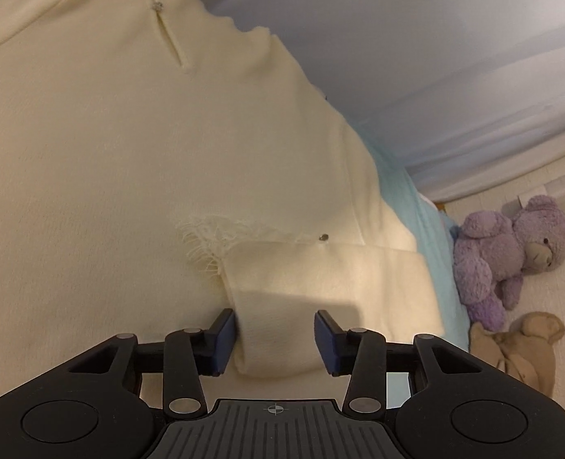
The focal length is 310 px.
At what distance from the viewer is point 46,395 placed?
0.163 feet

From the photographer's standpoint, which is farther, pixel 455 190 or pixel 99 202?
pixel 455 190

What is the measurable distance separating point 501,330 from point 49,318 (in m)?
0.744

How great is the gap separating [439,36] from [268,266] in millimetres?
404

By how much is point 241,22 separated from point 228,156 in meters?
0.238

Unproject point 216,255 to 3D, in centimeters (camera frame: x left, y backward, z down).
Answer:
(3.7, -17.1, 1.4)

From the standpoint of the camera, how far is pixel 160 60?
7.51 inches

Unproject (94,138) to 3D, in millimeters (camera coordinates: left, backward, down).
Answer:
(101, -140, -51)

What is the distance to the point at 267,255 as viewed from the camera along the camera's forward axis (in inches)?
7.22

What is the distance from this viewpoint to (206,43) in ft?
0.755

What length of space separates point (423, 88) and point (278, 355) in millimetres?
459

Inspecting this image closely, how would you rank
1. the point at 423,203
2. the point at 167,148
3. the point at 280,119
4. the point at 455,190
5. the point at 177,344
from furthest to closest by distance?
the point at 455,190 → the point at 423,203 → the point at 280,119 → the point at 167,148 → the point at 177,344

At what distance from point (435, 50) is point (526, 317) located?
563 mm

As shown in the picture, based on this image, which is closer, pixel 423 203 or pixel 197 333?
pixel 197 333

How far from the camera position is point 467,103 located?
1.435ft

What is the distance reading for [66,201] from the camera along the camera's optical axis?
12.1 cm

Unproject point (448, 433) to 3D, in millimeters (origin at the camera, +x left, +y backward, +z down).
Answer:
(-35, -46, 41)

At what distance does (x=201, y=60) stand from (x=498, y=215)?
0.613 meters

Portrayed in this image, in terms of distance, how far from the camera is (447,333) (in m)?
0.421

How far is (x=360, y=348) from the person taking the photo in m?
0.089

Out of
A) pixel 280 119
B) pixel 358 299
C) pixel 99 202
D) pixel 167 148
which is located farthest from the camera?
pixel 280 119

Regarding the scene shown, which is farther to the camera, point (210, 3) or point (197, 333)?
point (210, 3)

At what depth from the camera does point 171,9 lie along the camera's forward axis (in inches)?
8.12
